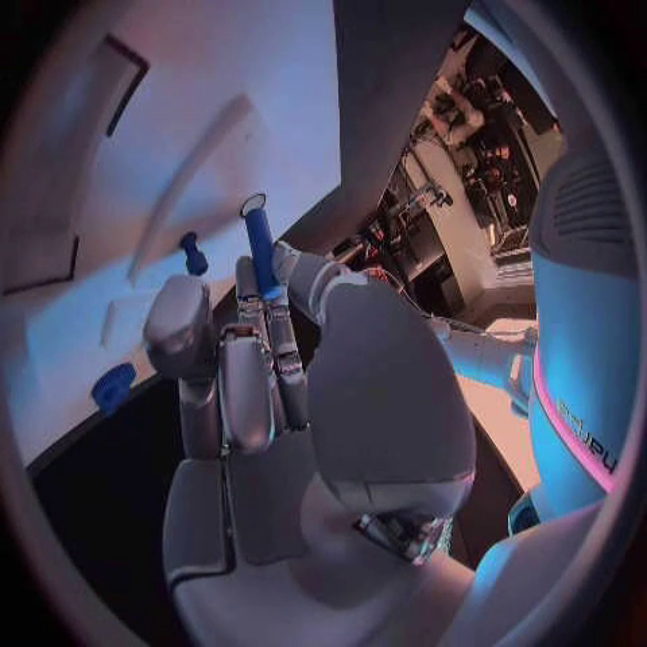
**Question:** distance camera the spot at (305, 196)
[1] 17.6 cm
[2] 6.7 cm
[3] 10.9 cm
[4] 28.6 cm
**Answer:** [1] 17.6 cm

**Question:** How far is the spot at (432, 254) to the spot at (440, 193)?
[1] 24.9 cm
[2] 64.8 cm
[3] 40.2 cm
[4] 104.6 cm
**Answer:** [3] 40.2 cm

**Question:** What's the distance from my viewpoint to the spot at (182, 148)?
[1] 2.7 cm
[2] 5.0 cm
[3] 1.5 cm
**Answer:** [2] 5.0 cm

